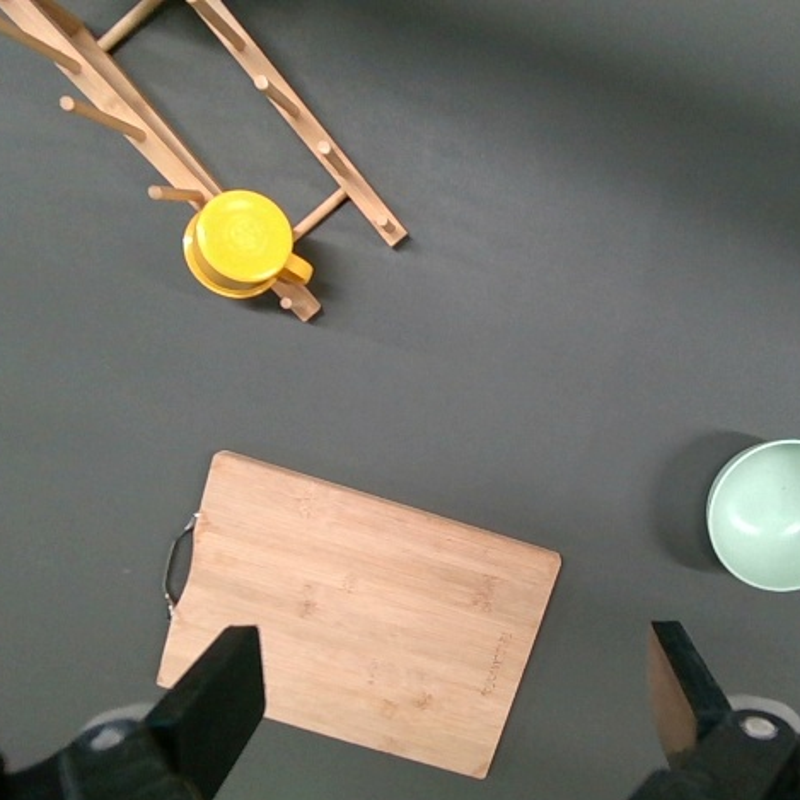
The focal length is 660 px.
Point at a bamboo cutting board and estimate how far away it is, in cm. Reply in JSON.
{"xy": [398, 614], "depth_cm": 61.7}
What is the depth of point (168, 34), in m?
0.556
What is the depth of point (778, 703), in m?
0.646
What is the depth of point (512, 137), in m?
0.571
